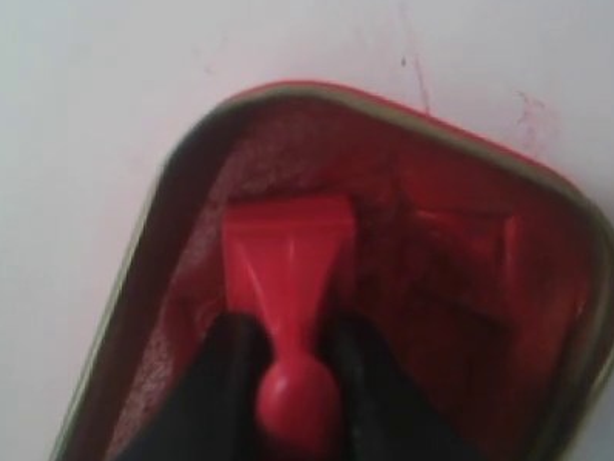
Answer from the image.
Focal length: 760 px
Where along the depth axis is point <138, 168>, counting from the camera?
Approx. 13.7 cm.
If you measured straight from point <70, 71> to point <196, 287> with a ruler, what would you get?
Approx. 4.5 cm.
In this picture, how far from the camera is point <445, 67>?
Approx. 13.3 cm.
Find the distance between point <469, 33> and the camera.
Approx. 13.3 cm.
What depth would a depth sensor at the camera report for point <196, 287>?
Approx. 13.4 cm.
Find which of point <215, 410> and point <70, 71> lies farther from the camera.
Point <70, 71>.
